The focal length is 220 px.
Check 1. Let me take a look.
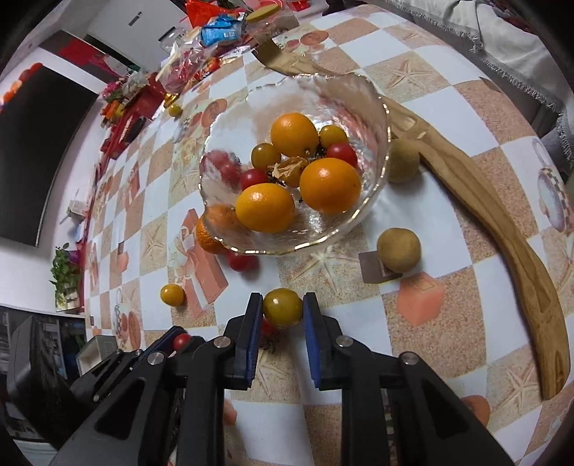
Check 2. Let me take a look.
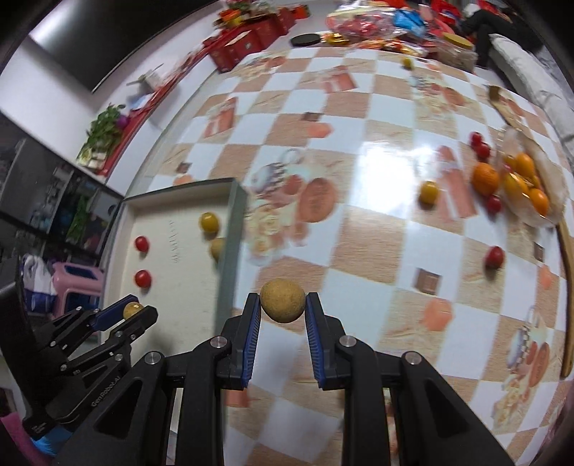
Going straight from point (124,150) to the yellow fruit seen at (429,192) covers 1617 mm.
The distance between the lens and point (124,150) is 1100 mm.
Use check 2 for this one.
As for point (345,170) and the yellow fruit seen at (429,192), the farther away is point (345,170).
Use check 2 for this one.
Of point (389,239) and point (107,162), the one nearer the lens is point (389,239).
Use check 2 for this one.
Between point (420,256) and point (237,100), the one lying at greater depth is point (237,100).
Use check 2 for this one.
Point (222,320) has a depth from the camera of 195 mm.
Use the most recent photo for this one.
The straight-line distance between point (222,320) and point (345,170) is 199 mm.
